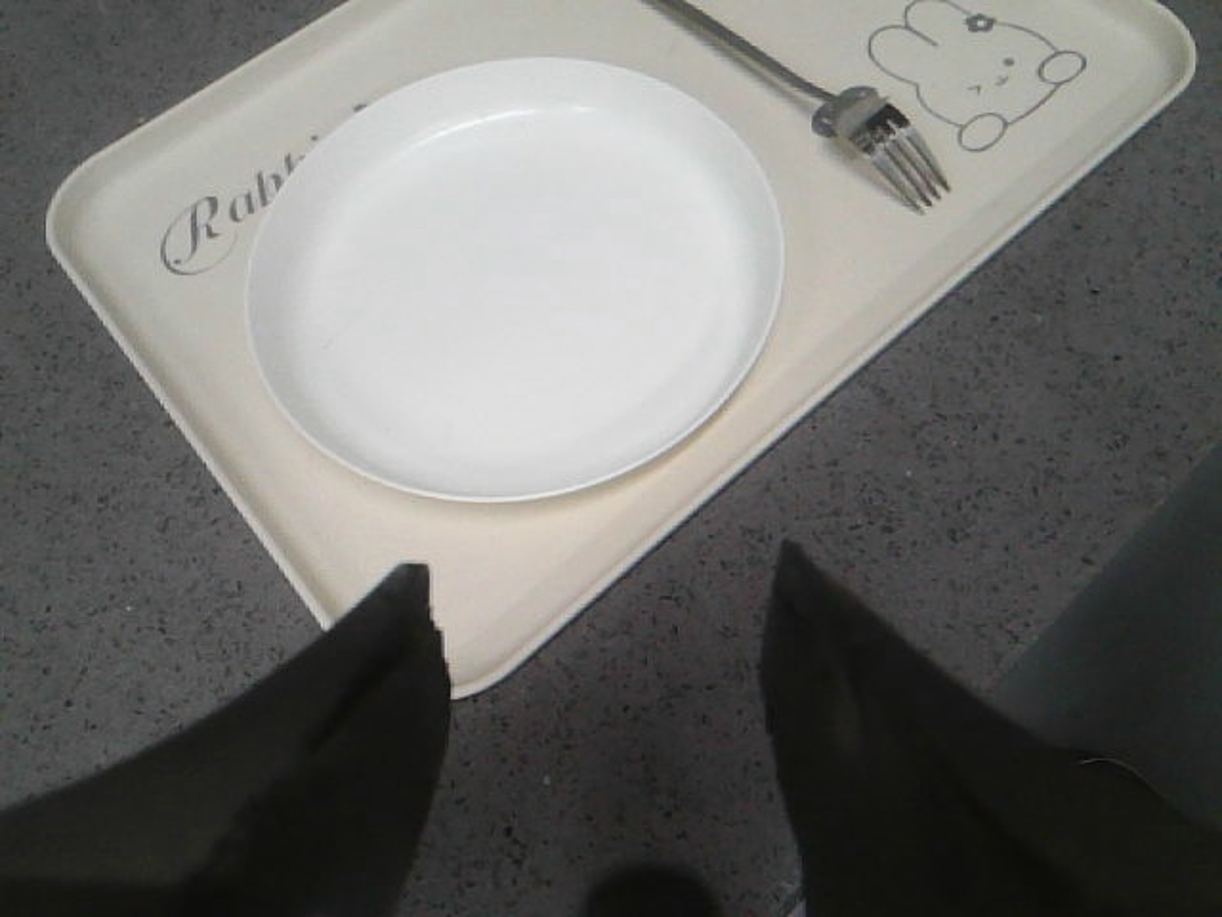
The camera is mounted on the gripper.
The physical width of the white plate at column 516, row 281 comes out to 18.4 centimeters.
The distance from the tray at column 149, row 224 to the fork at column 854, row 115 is 27.3 centimeters.
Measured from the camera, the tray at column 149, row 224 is 36.8 centimeters away.
